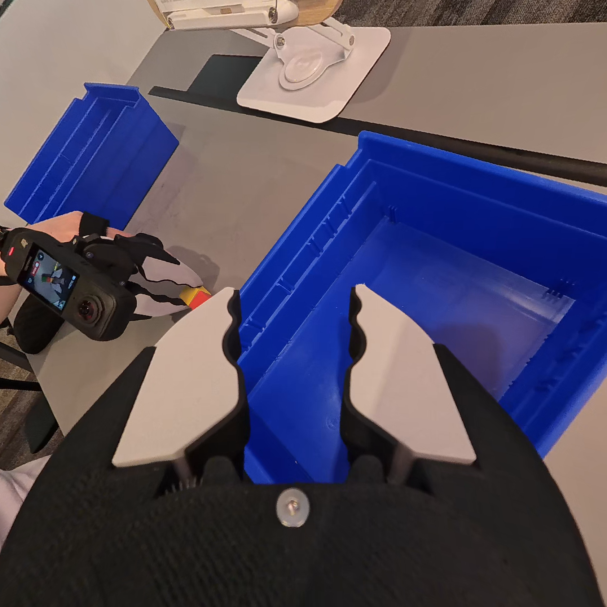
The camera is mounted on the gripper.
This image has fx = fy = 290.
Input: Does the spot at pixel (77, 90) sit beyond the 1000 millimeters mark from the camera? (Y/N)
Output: Y
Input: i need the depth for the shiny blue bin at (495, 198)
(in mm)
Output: 209 millimeters
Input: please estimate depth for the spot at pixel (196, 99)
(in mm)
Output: 567 millimeters
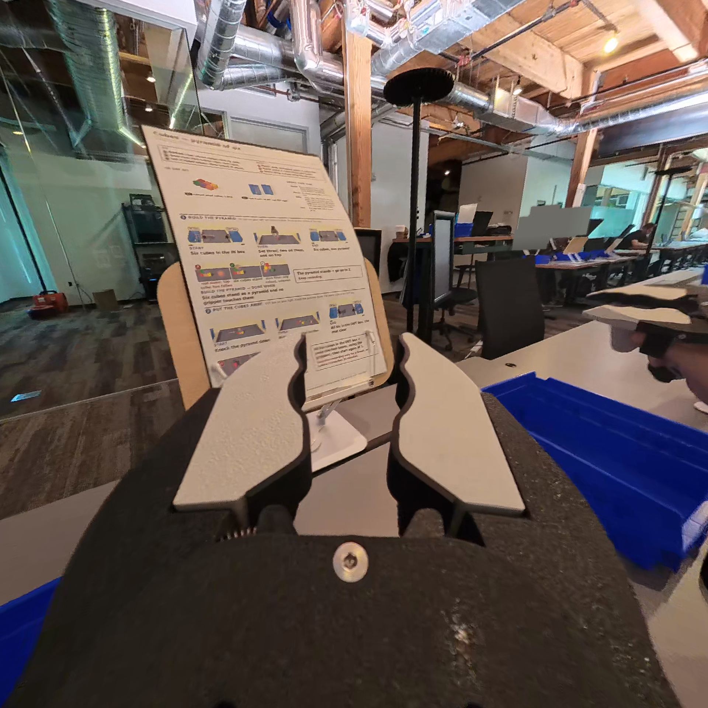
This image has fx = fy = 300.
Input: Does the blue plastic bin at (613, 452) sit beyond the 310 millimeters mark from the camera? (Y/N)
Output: Y
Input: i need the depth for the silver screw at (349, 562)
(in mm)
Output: 52 millimeters
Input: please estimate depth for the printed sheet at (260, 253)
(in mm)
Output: 430 millimeters
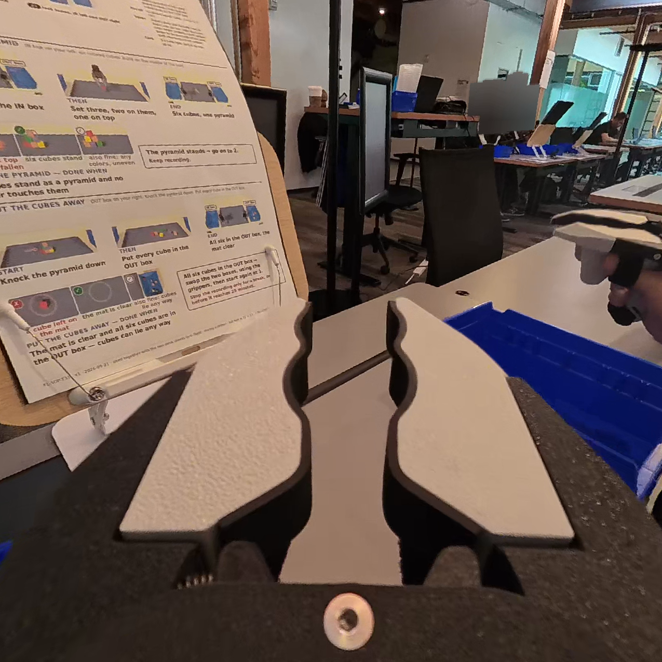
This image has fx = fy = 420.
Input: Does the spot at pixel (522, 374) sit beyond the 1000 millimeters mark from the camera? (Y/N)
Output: N
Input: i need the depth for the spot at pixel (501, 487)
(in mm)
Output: 69 millimeters
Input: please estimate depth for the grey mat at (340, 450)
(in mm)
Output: 500 millimeters
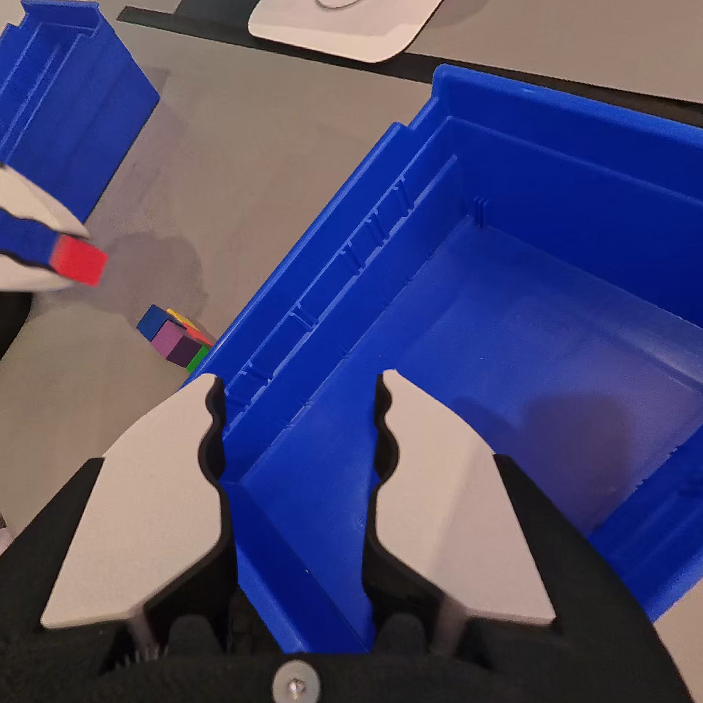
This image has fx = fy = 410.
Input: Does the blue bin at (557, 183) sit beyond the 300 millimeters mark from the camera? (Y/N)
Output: N
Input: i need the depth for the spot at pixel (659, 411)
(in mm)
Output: 239 millimeters
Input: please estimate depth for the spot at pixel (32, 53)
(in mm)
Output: 549 millimeters
